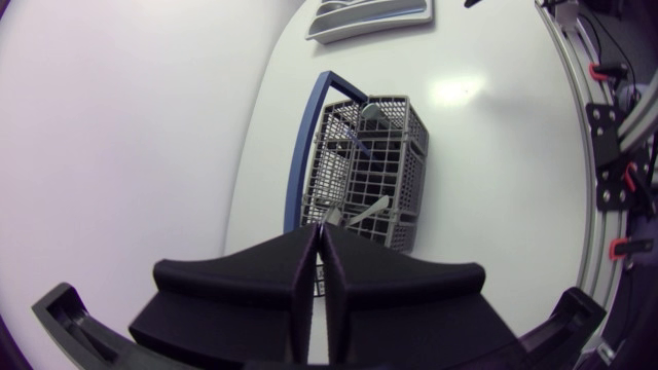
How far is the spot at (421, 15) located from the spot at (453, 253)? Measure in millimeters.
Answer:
Looks like 509 millimeters.
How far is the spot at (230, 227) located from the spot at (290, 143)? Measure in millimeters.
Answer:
Looks like 341 millimeters.
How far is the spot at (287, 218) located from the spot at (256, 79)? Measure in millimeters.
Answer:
Looks like 710 millimeters.
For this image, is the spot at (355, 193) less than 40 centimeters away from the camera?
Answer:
Yes.
